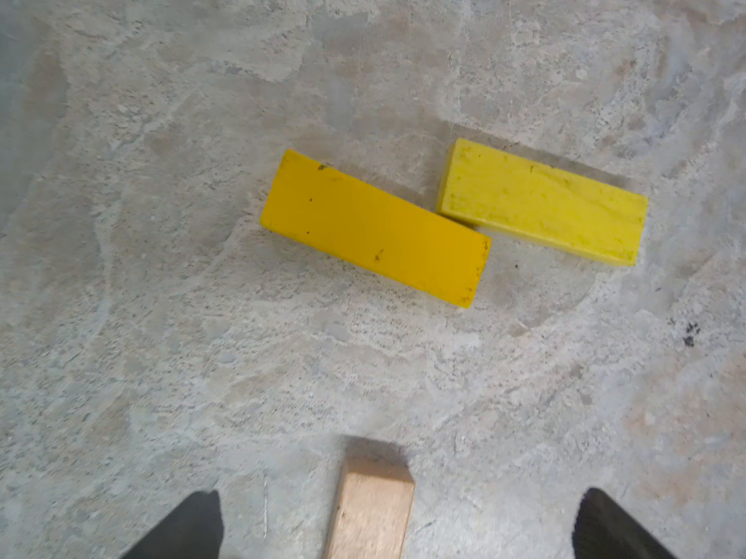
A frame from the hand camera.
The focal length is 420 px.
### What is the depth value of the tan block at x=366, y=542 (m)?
0.164 m

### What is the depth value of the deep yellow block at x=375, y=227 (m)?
0.163 m

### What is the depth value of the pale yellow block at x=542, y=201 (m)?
0.171 m

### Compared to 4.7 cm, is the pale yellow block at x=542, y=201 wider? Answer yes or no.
no

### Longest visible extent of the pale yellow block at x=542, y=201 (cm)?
8.7 cm

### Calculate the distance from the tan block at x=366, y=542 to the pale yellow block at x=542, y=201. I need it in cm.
14.4 cm

